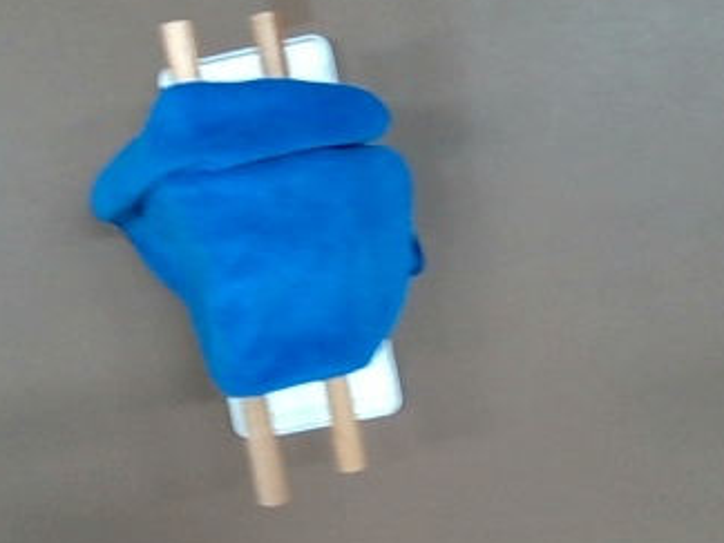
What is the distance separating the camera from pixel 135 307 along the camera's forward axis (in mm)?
547

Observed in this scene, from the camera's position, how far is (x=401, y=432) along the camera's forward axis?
55.8 centimetres

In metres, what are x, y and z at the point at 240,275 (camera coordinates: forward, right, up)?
(0.409, -0.058, -0.002)

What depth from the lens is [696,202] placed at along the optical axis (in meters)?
0.551

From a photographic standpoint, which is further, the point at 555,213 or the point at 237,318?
the point at 555,213

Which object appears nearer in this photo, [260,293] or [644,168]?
[260,293]

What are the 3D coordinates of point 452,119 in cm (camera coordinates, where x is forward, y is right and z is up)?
(54.3, 5.4, 9.3)

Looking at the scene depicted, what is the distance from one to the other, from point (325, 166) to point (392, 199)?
5.5cm

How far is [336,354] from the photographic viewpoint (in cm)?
43.8

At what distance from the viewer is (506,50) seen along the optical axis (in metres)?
0.540

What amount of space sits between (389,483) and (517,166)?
217 millimetres

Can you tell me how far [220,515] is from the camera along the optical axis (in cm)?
56.0

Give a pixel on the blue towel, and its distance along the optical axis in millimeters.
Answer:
(289,244), 419 millimeters

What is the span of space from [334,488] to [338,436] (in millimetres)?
115

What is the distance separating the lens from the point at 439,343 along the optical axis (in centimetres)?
55.4

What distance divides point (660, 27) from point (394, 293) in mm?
233

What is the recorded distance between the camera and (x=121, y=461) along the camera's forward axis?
0.555 metres
